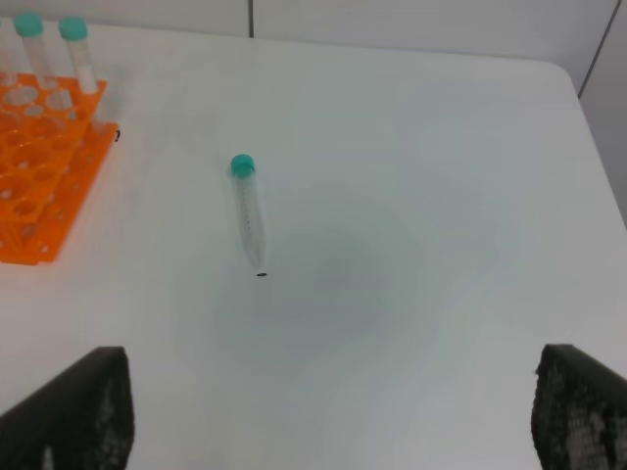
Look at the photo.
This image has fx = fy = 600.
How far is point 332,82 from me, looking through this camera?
0.655 m
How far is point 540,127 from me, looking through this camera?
0.621 m
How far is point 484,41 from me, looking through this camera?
0.699 m
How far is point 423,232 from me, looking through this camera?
0.516 m
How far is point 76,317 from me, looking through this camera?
0.442 m
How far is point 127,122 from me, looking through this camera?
0.590 m
